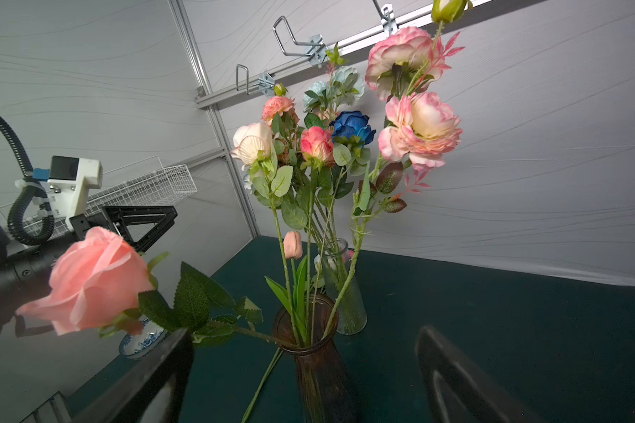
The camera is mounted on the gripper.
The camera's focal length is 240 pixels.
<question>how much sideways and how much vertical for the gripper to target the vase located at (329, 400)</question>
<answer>43mm to the right and 321mm down</answer>
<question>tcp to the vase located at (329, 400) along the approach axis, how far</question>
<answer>141mm</answer>
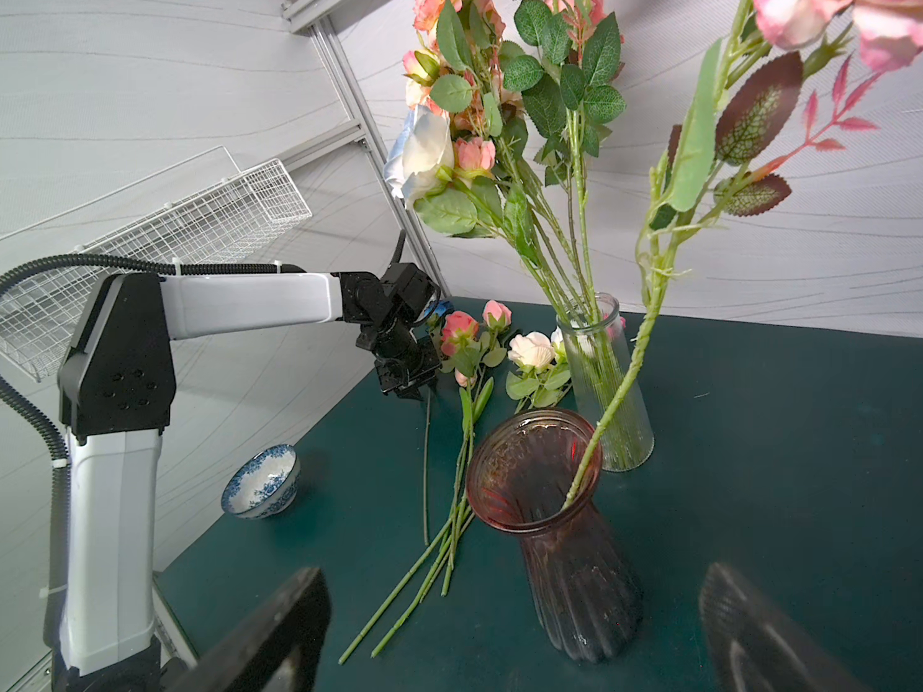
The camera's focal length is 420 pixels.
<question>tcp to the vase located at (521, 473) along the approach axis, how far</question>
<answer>191mm</answer>
